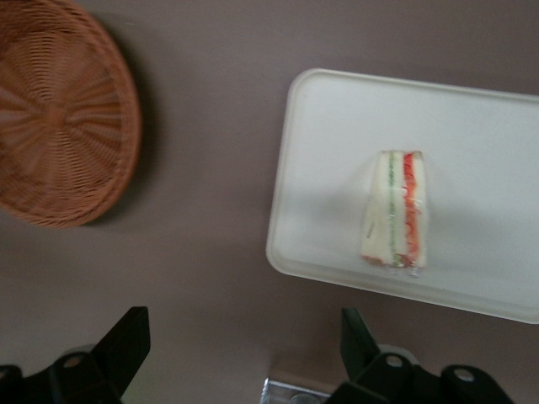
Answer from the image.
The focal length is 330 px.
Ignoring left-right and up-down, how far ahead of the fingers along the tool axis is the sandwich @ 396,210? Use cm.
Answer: 24.9
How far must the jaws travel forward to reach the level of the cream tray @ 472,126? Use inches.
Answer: 9.0
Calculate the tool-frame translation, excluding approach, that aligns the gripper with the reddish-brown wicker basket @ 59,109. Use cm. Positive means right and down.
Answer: -27.6, -13.5
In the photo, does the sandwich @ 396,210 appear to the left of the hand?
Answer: nope
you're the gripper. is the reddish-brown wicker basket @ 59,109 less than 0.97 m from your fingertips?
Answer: yep
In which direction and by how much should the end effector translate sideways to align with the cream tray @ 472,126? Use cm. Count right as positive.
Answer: +24.3
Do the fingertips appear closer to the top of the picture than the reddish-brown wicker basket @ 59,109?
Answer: nope
